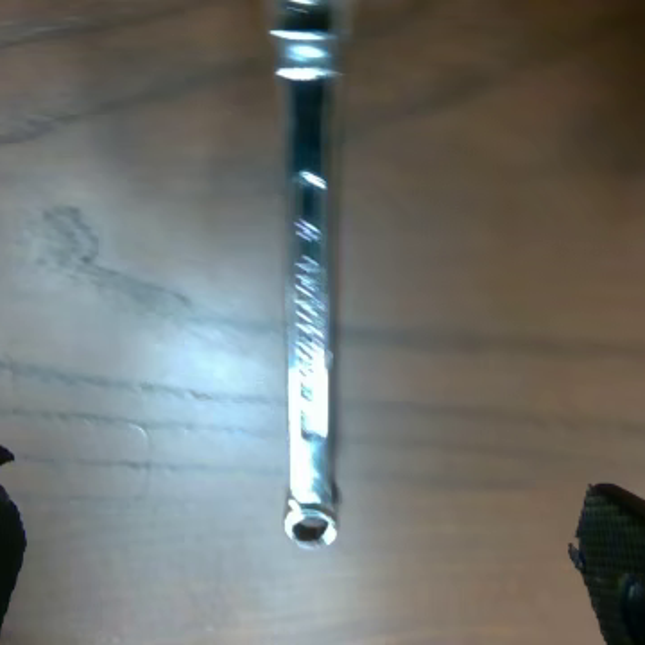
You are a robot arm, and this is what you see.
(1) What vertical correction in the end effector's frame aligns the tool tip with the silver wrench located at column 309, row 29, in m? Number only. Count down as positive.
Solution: -0.076
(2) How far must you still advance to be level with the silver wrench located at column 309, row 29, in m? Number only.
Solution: 0.051
